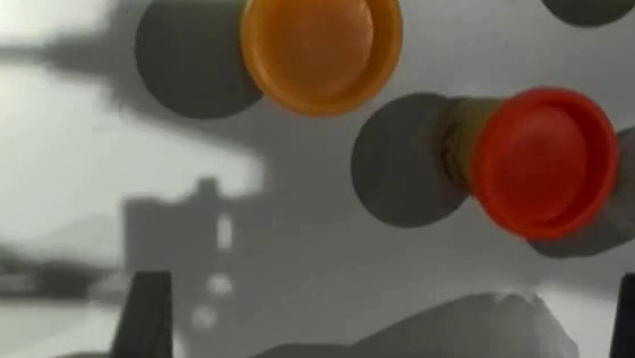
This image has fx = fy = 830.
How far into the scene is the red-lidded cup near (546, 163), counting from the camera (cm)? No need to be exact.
29 centimeters.
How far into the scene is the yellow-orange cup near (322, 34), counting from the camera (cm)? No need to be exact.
26 centimeters.
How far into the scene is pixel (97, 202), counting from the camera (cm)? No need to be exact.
30 centimeters.
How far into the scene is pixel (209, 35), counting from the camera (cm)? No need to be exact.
30 centimeters.
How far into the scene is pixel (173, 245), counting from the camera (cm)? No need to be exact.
31 centimeters.
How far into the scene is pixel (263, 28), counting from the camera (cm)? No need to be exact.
25 centimeters.
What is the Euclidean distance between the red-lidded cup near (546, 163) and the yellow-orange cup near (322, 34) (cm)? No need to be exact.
Straight line: 9 centimeters.
